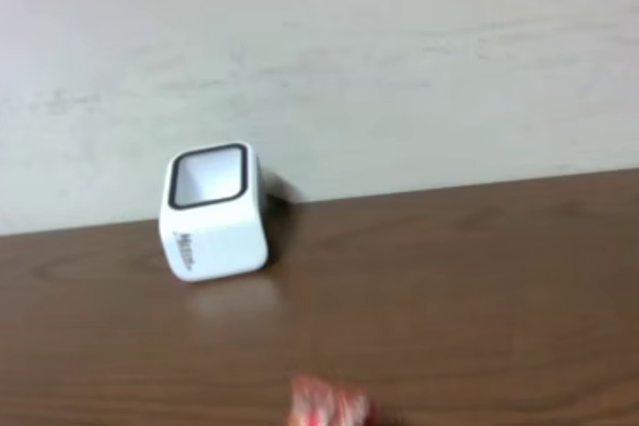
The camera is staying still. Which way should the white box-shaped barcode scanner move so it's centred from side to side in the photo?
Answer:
Right
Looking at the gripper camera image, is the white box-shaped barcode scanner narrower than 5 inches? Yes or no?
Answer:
Yes
